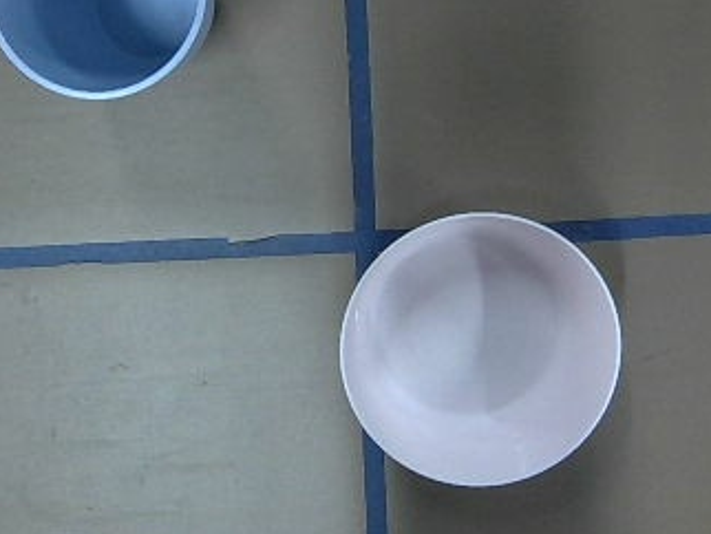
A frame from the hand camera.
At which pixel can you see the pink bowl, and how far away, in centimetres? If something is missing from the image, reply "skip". [482, 349], 48.5 centimeters
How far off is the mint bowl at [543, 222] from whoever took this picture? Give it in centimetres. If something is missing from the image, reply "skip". skip
